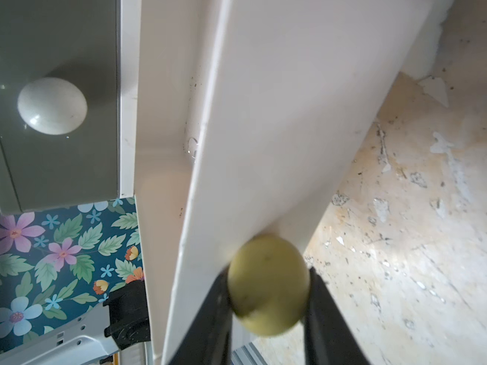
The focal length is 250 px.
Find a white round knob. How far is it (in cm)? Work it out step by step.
Position in the image: (52, 105)
Edge pixels: (52, 77), (52, 134)
Apparent size = 134 − 77 = 57 px
Physical size ≈ 3.0 cm
Depth = focal length × physical size / apparent size = 250 × 3.0 / 57 = 13.2 cm
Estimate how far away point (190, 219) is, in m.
0.07
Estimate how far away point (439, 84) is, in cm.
14.0
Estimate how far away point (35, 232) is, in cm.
62.5
